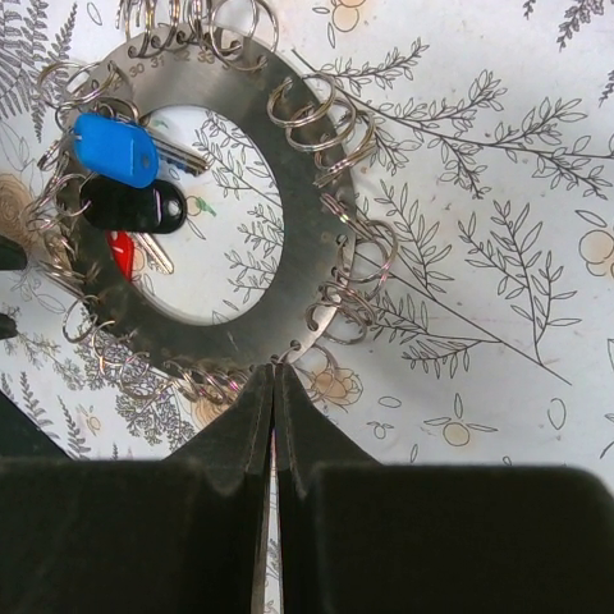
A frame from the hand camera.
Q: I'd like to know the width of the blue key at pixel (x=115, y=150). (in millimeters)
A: approx. 21 millimeters
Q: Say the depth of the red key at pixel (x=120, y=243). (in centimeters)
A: approx. 22.1 centimeters
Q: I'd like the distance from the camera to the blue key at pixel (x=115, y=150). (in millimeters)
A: approx. 187 millimeters
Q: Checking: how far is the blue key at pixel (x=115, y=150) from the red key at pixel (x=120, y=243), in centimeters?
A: approx. 4.6 centimeters
